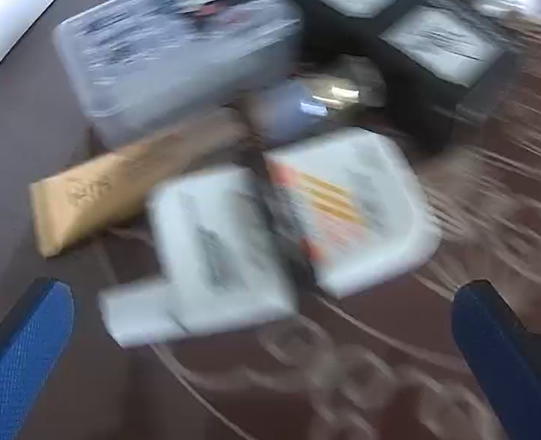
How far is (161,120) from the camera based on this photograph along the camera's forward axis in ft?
0.543

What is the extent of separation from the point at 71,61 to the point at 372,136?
119mm

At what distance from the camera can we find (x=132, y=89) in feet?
0.511

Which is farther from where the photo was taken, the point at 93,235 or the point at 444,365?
the point at 93,235

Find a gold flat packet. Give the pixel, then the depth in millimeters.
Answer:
(108, 195), 161 millimeters

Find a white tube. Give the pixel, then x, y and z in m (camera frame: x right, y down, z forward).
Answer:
(209, 262), at (-0.019, 0.013, 0.143)

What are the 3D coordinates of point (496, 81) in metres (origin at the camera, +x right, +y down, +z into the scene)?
(0.085, -0.049, 0.154)

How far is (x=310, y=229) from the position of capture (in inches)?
5.81

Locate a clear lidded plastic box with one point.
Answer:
(175, 47)

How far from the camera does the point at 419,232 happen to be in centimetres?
14.6

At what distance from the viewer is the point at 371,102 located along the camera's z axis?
170 millimetres

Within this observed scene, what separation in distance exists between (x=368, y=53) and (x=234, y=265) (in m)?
0.090

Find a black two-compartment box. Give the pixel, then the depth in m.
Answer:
[410, 25], 0.166 m

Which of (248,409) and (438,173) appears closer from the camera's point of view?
(248,409)

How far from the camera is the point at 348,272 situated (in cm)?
14.1

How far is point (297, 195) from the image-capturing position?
0.152 metres

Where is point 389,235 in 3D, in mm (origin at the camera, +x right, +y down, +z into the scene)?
(38, 6, 146)

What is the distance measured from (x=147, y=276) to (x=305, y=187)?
6.3 cm

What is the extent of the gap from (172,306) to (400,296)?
76 mm

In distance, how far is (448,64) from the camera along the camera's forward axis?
0.157 meters
